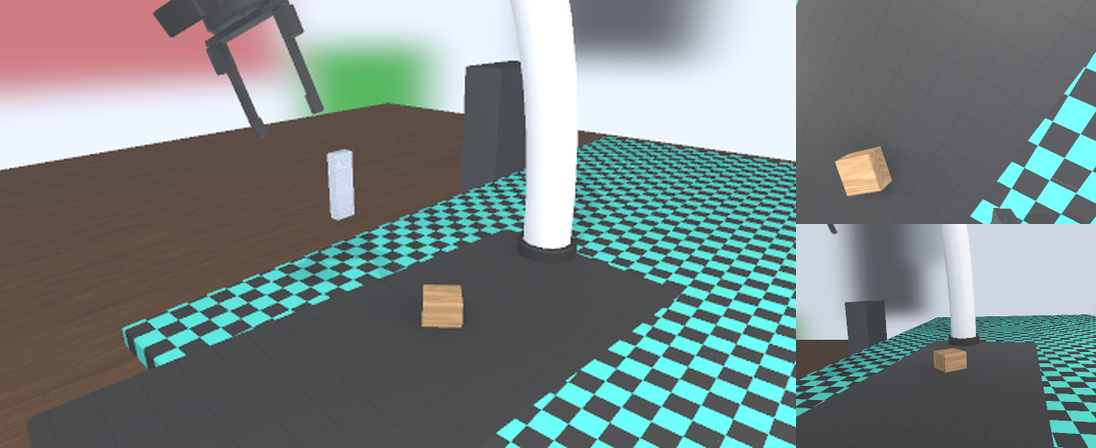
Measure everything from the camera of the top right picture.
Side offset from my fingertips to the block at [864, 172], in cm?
3.5 centimetres to the left
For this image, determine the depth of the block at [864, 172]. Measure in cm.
36.7 centimetres
